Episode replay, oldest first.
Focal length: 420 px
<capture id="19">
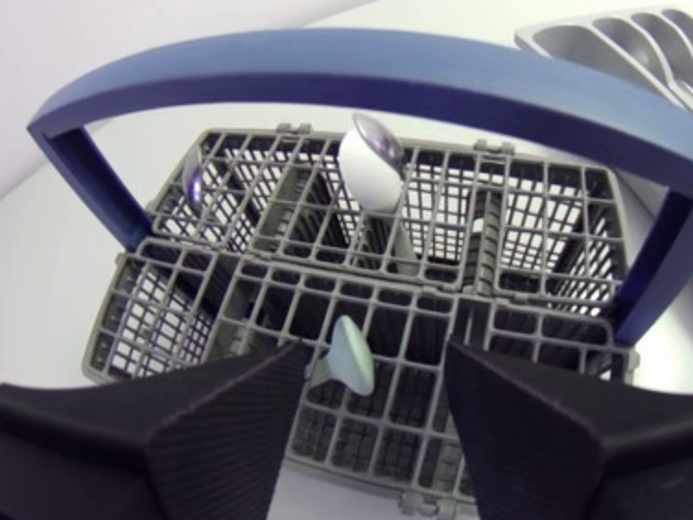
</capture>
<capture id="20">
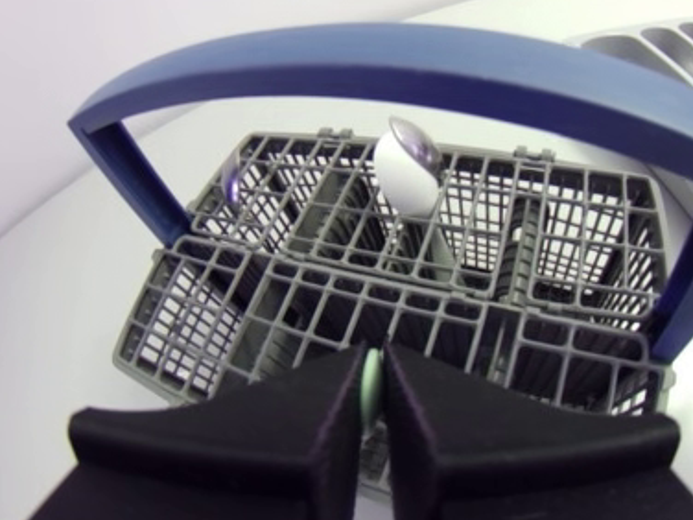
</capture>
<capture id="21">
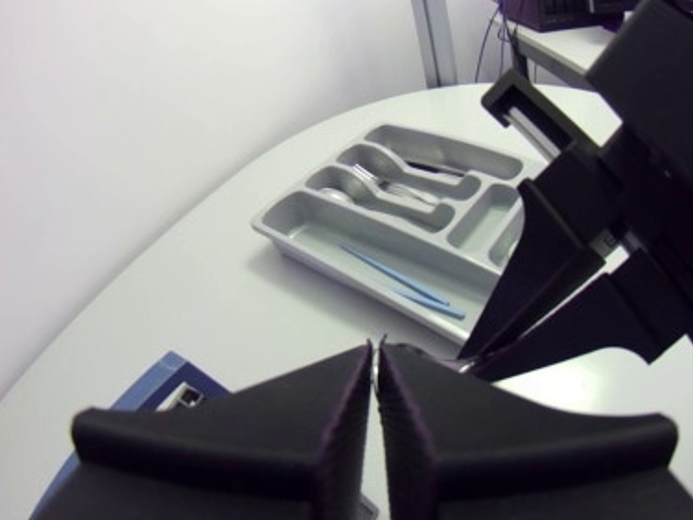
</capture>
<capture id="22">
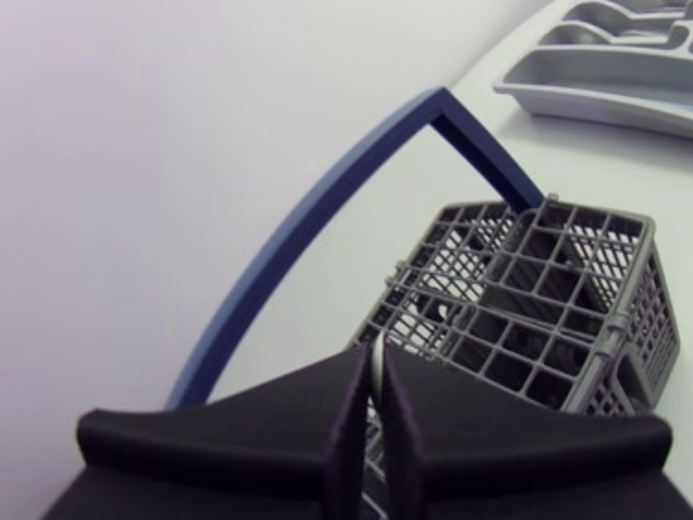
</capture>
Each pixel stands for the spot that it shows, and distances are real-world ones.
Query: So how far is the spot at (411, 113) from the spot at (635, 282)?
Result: 122mm
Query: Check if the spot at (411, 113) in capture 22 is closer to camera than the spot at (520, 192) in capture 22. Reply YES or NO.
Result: YES
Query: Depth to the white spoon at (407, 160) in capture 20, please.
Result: 155mm
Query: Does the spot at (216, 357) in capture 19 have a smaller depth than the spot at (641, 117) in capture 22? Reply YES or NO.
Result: YES
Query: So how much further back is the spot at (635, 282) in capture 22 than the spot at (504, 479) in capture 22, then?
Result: 111mm
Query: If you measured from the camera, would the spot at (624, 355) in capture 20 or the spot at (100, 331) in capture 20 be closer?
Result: The spot at (624, 355) in capture 20
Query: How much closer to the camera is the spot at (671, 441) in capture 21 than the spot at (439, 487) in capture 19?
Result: 83mm
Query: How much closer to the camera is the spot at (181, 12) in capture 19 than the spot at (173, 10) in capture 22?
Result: 126mm
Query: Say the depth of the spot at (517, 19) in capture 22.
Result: 733mm
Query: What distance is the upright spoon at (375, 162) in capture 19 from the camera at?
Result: 159mm
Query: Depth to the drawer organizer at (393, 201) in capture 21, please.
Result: 549mm
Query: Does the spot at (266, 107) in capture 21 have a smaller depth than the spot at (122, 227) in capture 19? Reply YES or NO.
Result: NO
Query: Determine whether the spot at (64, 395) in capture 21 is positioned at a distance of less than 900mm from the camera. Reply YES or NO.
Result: YES
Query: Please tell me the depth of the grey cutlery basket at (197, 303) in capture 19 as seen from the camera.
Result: 164mm
